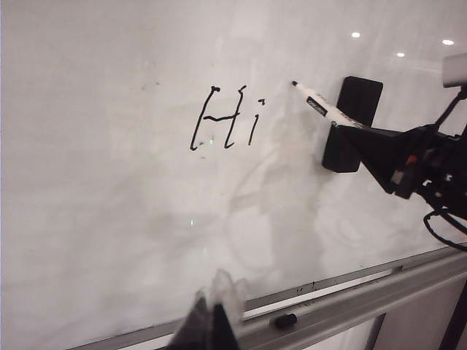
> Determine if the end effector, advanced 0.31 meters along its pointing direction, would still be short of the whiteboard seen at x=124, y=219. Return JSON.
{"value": false}
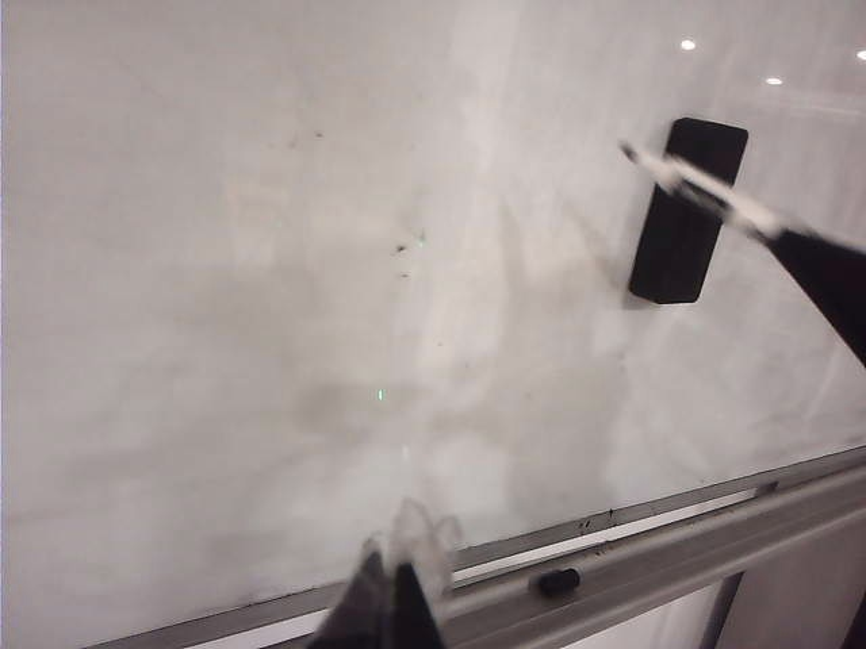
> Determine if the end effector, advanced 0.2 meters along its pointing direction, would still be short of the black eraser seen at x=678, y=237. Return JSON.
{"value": true}
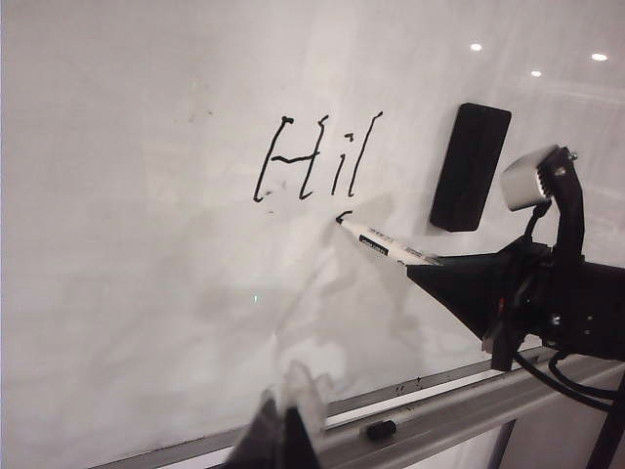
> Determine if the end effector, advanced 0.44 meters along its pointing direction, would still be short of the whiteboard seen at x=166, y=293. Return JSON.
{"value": false}
